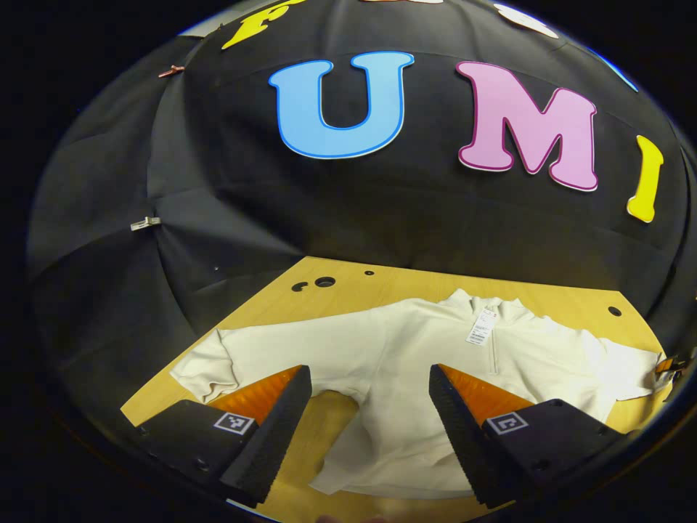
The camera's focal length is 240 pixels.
<question>Out of the wooden table @ (379, 287) and the cream long-sleeved garment @ (408, 370), which one is the farther away?</question>
<answer>wooden table</answer>
<question>At what distance from the camera does the surface at (515, 165) appear, in meters? Just the number.</question>
<answer>0.350</answer>
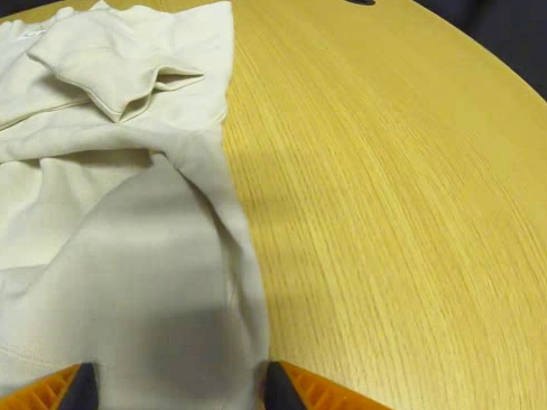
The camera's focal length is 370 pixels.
<question>Out of the surface at (451, 65) and the sweatshirt @ (12, 233), which one is the farther away?</question>
<answer>surface at (451, 65)</answer>
<question>At what distance from the camera does the surface at (151, 399) appear, in meters? Just the number.</question>
<answer>0.118</answer>
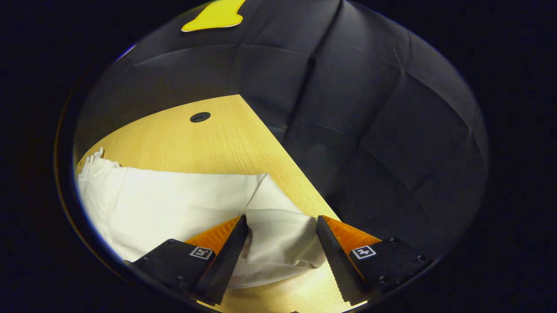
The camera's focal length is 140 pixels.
<question>Out of the table @ (209, 143) and the surface at (334, 117), which one is the farther away?</question>
<answer>surface at (334, 117)</answer>
<question>At what distance from the camera does the surface at (390, 213) appear, in meters? Just the number.</question>
<answer>0.384</answer>
